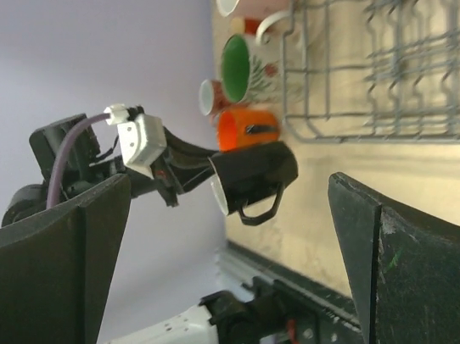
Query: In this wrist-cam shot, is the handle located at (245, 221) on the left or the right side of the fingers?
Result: right
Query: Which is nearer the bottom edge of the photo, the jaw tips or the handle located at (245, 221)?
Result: the handle located at (245, 221)
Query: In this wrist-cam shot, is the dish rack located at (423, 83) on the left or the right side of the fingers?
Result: right
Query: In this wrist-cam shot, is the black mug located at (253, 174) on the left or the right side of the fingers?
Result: right
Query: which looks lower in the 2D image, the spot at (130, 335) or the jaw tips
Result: the spot at (130, 335)
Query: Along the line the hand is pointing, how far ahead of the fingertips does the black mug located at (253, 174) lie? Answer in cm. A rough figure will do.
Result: 15 cm
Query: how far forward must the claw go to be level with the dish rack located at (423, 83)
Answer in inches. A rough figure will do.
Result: 7 in
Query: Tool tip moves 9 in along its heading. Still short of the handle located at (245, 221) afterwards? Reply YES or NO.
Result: NO
